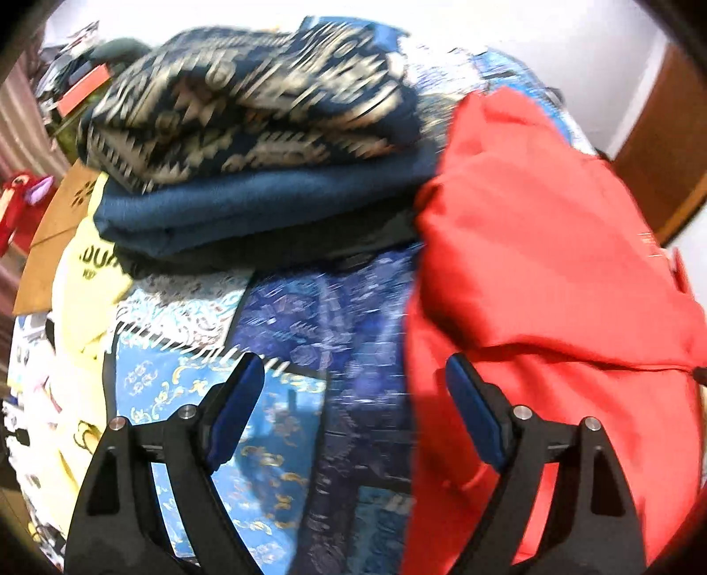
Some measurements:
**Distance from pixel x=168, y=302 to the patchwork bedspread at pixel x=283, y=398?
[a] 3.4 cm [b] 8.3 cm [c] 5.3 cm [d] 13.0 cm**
d

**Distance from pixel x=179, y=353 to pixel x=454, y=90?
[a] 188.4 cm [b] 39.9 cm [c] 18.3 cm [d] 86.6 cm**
b

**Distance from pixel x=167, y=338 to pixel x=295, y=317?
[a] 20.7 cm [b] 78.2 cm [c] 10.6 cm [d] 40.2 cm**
c

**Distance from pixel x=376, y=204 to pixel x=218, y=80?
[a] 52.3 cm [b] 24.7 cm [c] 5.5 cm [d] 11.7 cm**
d

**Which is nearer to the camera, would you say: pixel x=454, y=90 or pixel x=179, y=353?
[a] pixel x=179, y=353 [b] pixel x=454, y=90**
a

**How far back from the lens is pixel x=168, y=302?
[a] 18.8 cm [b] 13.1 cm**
a

